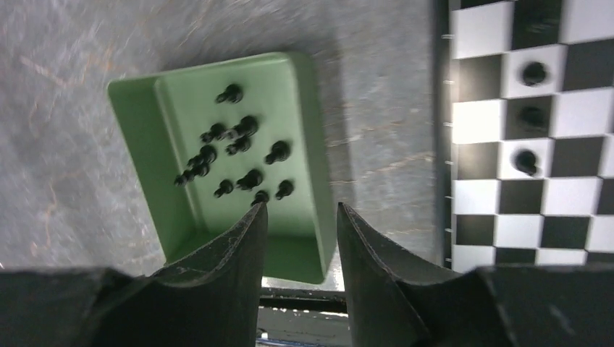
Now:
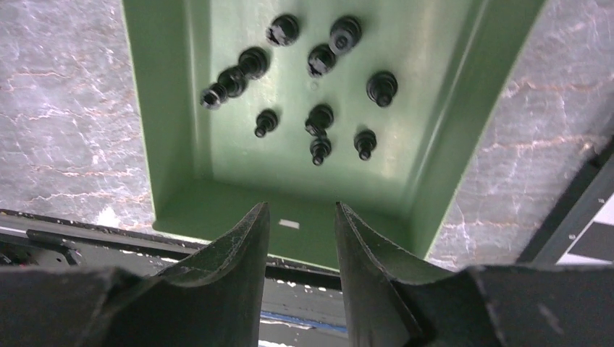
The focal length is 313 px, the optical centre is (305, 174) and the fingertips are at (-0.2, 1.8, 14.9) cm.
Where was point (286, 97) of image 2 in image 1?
[232, 170]
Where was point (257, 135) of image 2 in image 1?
[216, 196]
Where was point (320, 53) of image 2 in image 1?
[238, 141]
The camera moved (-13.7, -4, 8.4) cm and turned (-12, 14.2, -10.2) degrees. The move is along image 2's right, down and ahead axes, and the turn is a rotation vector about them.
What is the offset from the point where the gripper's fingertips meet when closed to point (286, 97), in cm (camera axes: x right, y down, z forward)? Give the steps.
In image 1: (232, 170)
Lens distortion: small
With the camera's turn undone = (232, 170) rotated by (12, -14.2, 10.2) degrees = (148, 77)
Shift in x = 148 − 286 = -138 px
Pixels from centre = 148 − 305 = -157 px
Depth = (focal length × move right − pixels from centre × move ahead) / shift = (313 × (-13.7) − (-157) × 8.4) / (-138) = (-4288.1 − (-1318.8)) / (-138) = -2969.3 / (-138) = 21.5 cm
Right of the camera = (x − centre x) × depth / focal length = (286 − 305) × 21.5 / 313 = -1.3 cm
Down from the camera = (y − centre y) × depth / focal length = (97 − 174) × 21.5 / 313 = -5.3 cm
From the fingertips = (right, down, depth) − fingertips = (-1.3, -5.3, 21.5) − (-0.2, 1.8, 14.9) = (-1.1, -7.1, 6.6) cm
If I closed now, would that point be between the fingertips? no
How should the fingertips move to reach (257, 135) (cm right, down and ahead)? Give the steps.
In image 1: (216, 196)
Lens distortion: small
With the camera's turn undone = (216, 196) rotated by (12, -14.2, 10.2) degrees = (125, 103)
Shift in x = 125 − 257 = -132 px
Pixels from centre = 125 − 305 = -180 px
Depth = (focal length × move right − pixels from centre × move ahead) / shift = (313 × (-13.7) − (-180) × 8.4) / (-132) = (-4288.1 − (-1512)) / (-132) = -2776.1 / (-132) = 21.0 cm
Right of the camera = (x − centre x) × depth / focal length = (257 − 305) × 21.0 / 313 = -3.2 cm
Down from the camera = (y − centre y) × depth / focal length = (135 − 174) × 21.0 / 313 = -2.6 cm
From the fingertips = (right, down, depth) − fingertips = (-3.2, -2.6, 21.0) − (-0.2, 1.8, 14.9) = (-3.0, -4.4, 6.1) cm
If I closed now, would that point be between the fingertips? no
